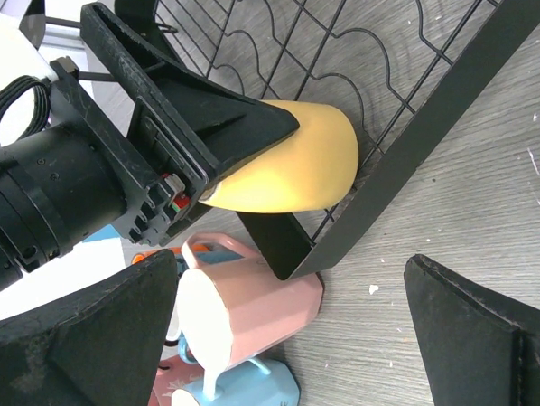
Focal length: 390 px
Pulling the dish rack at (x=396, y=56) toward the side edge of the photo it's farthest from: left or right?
Left.
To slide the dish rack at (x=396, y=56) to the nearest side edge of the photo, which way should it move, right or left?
Right.
